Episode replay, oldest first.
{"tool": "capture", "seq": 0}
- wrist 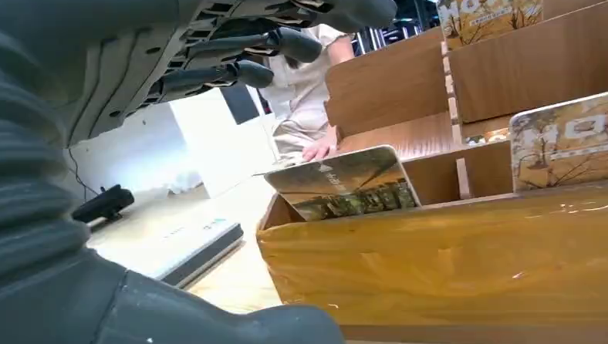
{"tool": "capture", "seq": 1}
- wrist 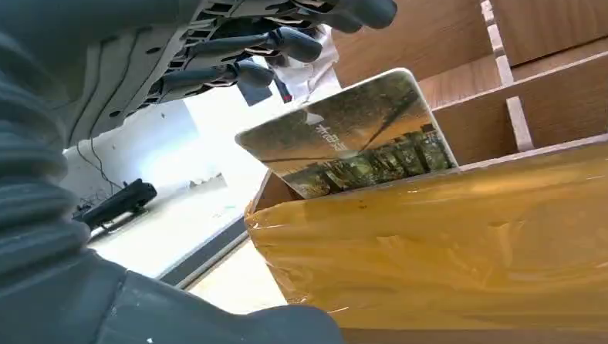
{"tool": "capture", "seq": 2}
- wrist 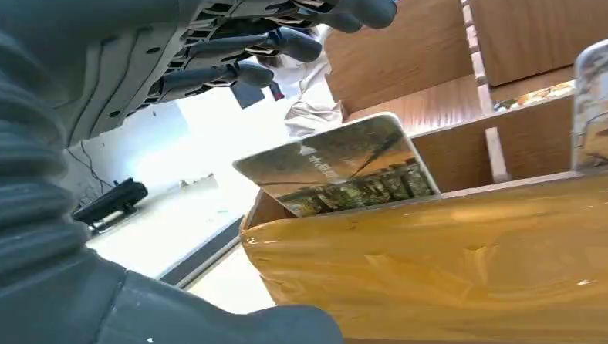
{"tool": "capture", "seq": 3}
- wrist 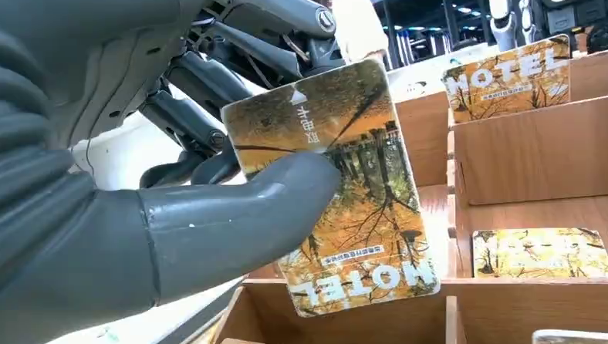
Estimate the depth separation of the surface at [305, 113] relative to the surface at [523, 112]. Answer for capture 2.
81.8 cm.
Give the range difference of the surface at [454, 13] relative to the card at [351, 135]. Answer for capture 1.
11.0 cm.
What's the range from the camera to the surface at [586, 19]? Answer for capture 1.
15.6 cm.
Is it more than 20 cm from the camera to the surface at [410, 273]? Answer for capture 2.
No.
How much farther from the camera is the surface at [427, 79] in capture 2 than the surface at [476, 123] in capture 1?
11.4 cm.
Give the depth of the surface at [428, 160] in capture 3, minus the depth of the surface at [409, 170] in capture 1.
12.2 cm.
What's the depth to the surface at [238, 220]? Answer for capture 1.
31.5 cm.
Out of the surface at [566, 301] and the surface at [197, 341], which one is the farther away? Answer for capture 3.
The surface at [197, 341].
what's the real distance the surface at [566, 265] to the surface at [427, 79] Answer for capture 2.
16.4 cm.
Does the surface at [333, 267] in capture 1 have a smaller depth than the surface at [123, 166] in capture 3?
Yes.
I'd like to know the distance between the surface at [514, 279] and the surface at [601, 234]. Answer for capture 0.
3.3 cm.
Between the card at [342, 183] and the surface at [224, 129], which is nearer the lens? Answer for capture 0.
The card at [342, 183].
